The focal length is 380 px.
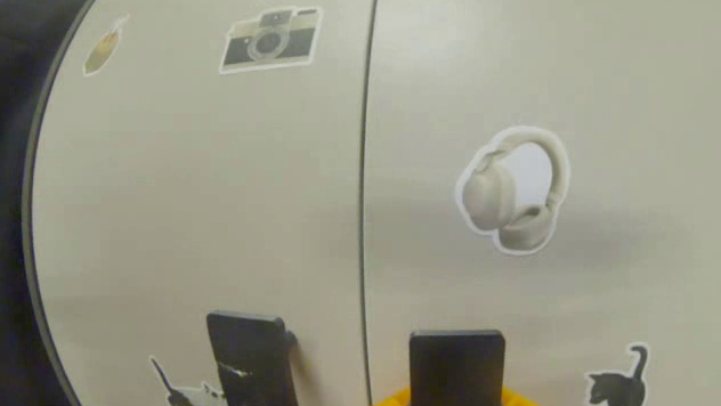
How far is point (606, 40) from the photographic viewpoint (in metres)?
0.12

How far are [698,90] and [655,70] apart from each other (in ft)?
0.09

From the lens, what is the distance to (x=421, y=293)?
0.440 feet

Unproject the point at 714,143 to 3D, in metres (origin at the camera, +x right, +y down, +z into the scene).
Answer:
(0.158, -0.039, 0.106)

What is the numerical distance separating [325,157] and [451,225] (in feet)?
0.19

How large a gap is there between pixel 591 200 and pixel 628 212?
18 mm

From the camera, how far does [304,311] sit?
0.475ft

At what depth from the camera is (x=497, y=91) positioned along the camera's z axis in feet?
0.43

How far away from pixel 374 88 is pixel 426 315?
0.342ft

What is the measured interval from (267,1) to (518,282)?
0.19m

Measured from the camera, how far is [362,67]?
0.14m

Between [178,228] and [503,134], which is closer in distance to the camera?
[503,134]

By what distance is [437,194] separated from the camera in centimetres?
13.4

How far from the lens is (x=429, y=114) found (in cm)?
13.6

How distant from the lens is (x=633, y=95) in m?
0.12

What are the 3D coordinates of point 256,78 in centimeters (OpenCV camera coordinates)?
(-5.0, -6.4, 15.4)

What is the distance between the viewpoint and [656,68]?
0.12 metres

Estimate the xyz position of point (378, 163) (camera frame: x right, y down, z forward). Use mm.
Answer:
(6, -17, 140)

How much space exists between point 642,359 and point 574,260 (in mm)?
68

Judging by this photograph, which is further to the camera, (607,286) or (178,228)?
(178,228)
